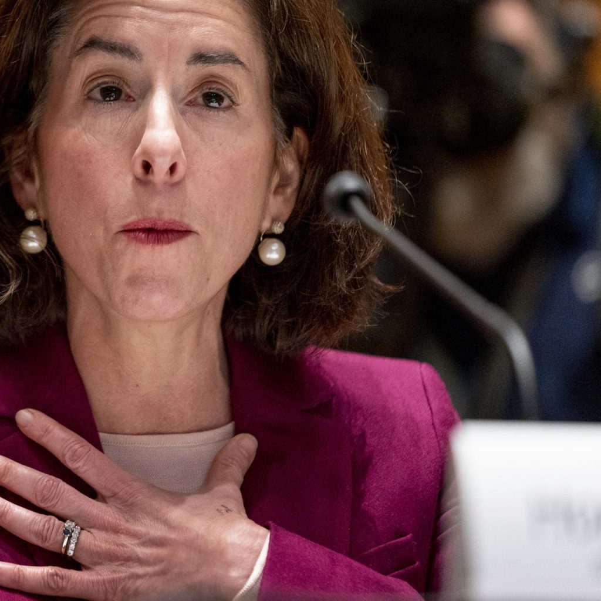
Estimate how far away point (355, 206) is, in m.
3.343
